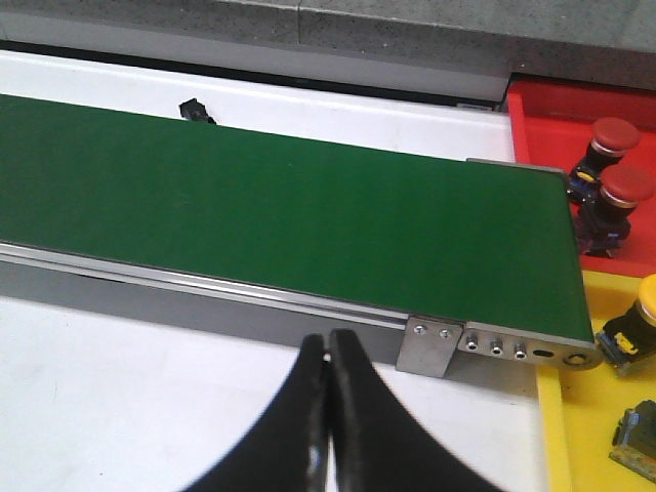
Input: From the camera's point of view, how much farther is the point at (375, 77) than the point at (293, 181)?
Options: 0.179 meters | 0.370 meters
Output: 0.179 meters
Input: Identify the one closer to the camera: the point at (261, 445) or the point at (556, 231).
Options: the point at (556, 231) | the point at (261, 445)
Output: the point at (261, 445)
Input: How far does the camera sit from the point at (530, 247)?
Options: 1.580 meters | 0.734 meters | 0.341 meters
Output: 0.341 meters
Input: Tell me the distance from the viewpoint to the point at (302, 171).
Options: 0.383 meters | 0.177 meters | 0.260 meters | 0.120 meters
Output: 0.383 meters
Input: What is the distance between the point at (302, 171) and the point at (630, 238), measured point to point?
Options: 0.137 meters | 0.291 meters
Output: 0.291 meters
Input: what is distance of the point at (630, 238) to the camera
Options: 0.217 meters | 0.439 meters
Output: 0.439 meters
